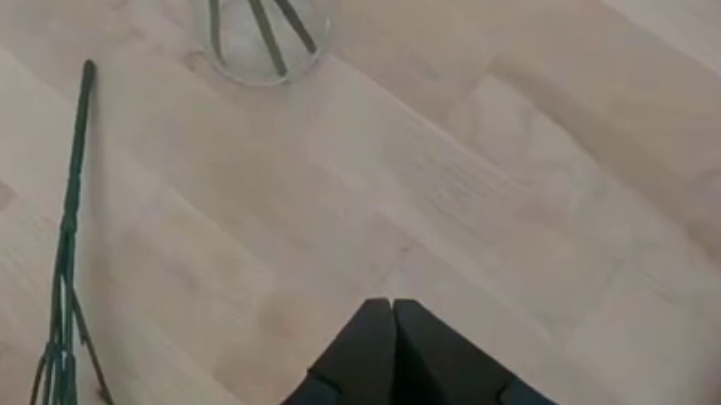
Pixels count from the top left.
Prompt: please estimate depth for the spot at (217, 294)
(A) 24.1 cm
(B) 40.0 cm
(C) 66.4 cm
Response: (A) 24.1 cm

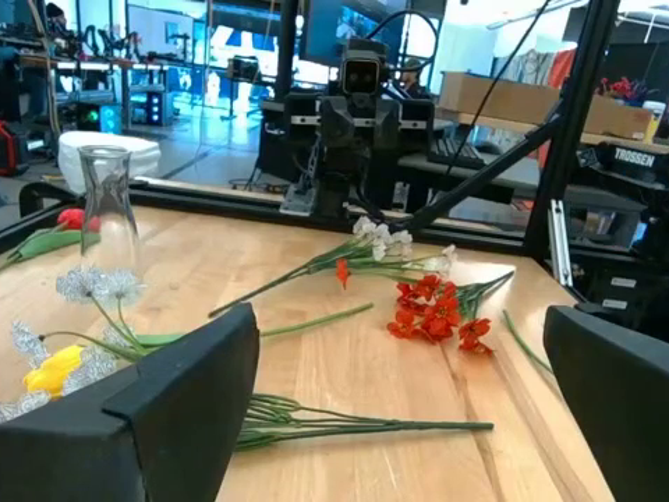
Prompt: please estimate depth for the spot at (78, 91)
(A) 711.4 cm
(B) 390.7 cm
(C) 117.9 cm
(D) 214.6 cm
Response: (B) 390.7 cm

